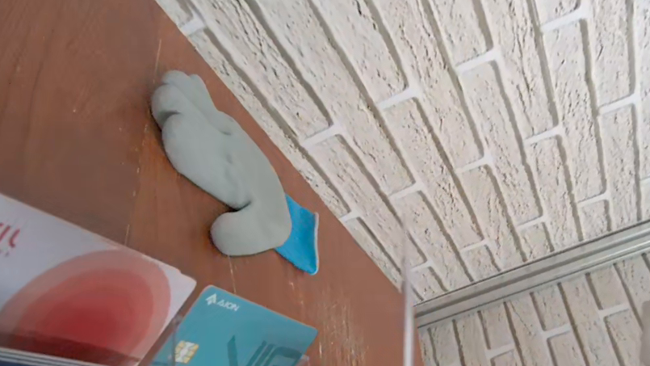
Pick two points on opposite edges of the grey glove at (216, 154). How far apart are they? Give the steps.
Real size ≈ 15.4 cm
Opposite edges: (172, 70), (267, 251)
Size in pixels = sqrt((267 - 172)^2 + (251 - 70)^2) = 204 px
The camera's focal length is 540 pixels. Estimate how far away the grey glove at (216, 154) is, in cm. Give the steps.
Depth = focal length * real size / size in pixels = 540 * 15.4 / 204 = 40.8 cm
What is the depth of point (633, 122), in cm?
68.8
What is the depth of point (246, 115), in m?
0.544
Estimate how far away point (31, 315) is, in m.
0.151
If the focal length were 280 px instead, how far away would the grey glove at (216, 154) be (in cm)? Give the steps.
Depth = focal length * real size / size in pixels = 280 * 15.4 / 204 = 21.1 cm
